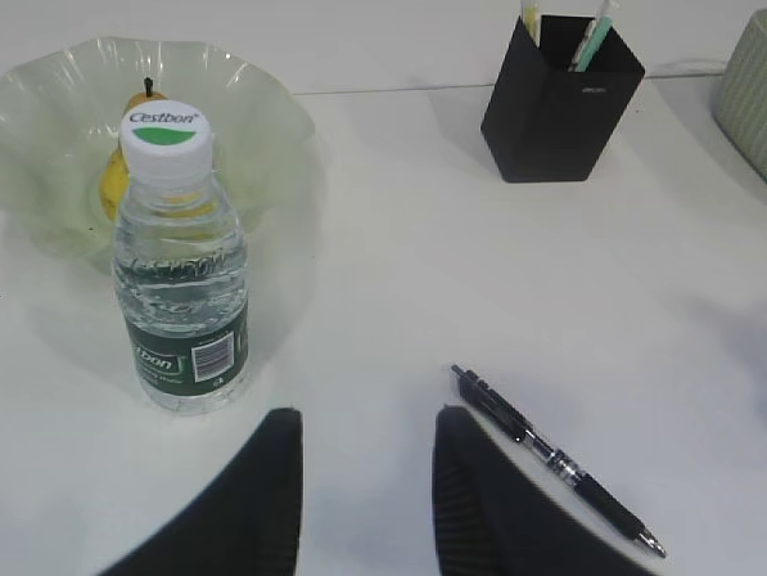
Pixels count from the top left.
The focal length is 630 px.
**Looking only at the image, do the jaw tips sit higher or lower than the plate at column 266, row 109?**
lower

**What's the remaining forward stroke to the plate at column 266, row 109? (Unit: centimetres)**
37.4cm

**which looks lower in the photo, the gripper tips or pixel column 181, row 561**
pixel column 181, row 561

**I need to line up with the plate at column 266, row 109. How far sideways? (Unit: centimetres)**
left by 7.0cm

